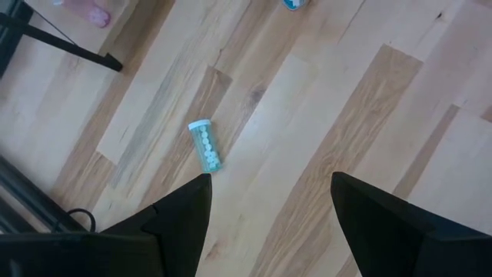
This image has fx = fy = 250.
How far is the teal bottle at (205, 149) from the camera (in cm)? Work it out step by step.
True span ≈ 6.5 cm
Edges: (198, 120), (211, 172)
Span in pixels = √((211 - 198)² + (172 - 120)²) = 54 px
Depth = focal length × true span / span in pixels = 250 × 6.5 / 54 = 30.1 cm
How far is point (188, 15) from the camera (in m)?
0.334
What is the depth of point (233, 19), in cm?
31.8
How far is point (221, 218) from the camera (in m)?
0.309
